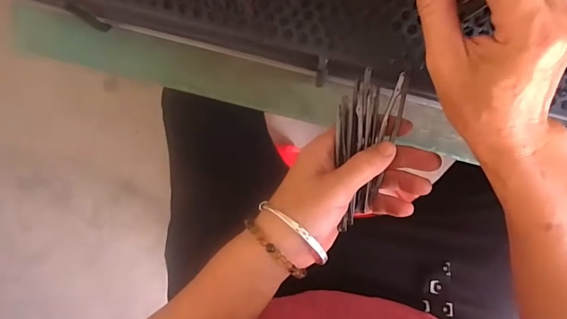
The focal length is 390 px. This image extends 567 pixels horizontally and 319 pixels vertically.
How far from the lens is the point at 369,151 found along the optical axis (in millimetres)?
277

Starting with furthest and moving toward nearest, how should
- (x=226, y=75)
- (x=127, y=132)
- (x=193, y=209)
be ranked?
(x=127, y=132)
(x=193, y=209)
(x=226, y=75)

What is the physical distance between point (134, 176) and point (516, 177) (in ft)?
3.151

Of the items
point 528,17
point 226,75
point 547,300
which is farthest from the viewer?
point 226,75

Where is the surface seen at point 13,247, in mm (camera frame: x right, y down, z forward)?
(-743, 242, 1061)

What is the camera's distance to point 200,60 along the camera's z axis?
1.200 ft

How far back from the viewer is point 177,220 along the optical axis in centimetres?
49.8

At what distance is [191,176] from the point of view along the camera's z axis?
0.509 meters

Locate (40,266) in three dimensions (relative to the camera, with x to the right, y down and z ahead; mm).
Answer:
(-683, 300, 1084)

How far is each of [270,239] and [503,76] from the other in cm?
16.5

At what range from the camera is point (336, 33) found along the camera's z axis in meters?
0.293

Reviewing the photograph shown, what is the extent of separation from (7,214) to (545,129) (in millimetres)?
1220

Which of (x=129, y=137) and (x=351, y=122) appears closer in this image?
(x=351, y=122)

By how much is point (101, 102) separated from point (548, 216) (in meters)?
0.977

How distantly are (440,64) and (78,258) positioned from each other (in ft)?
3.729

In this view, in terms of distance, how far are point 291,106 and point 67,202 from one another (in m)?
0.909

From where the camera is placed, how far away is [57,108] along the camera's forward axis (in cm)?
97.0

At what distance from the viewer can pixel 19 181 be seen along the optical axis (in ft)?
3.312

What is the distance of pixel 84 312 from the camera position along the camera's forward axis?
1.094 metres

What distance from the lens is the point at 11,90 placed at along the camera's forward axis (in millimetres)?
952

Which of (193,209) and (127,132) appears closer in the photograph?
(193,209)

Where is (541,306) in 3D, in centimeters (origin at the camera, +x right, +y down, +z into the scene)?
(17.7, 10.1, 26.4)

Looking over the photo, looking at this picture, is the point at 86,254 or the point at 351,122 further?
the point at 86,254
